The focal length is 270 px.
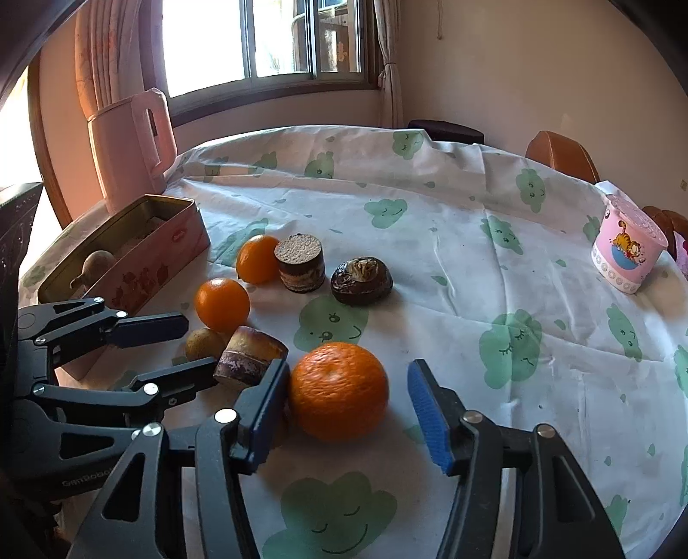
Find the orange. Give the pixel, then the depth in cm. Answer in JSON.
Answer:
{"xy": [339, 391], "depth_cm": 9.7}

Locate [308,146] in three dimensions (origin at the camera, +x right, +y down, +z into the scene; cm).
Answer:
(-5.6, -21.8, 33.6)

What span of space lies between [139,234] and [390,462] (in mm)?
371

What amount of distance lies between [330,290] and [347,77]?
2.107 metres

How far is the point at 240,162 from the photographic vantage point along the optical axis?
35.8cm

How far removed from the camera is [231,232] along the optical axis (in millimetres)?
247

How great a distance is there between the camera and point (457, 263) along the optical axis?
20.1 cm

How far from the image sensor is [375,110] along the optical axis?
181.7 cm

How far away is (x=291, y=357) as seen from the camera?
0.489ft

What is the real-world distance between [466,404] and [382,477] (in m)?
0.057

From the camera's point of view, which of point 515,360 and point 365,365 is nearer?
point 365,365

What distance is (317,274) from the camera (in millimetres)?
180

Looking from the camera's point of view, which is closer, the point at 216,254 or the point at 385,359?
the point at 385,359

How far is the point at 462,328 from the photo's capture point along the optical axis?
155mm

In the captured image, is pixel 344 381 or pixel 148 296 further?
pixel 148 296

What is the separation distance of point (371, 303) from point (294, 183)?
0.222 metres

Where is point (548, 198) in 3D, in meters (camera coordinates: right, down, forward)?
(0.259, -0.126, 0.249)

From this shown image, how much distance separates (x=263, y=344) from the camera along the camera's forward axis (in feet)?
0.402
